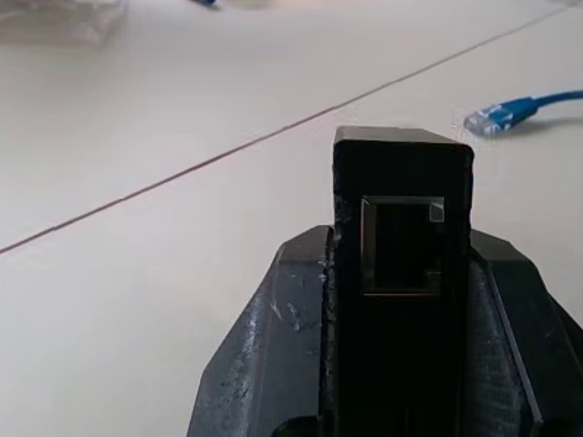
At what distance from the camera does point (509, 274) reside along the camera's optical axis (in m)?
0.073

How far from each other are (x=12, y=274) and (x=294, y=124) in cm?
12.6

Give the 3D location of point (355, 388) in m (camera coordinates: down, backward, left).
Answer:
(0.023, -0.078, -0.009)

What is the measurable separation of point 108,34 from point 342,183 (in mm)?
264

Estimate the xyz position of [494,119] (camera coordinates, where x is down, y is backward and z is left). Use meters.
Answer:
(-0.044, -0.248, -0.090)

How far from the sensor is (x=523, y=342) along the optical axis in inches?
2.47

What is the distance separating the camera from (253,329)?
0.069 metres

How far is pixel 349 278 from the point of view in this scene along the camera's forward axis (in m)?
0.079

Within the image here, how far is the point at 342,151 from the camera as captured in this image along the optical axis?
0.263 feet

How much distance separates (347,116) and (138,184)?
0.100 metres

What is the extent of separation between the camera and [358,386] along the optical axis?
3.07 inches

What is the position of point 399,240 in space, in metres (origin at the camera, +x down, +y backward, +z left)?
(0.003, -0.078, -0.015)

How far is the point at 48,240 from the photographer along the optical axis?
0.171 meters

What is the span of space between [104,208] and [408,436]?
0.441 ft

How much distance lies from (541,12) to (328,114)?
0.285m

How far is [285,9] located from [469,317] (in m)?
0.344

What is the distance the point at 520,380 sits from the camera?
60 mm

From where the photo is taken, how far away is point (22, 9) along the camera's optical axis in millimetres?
301
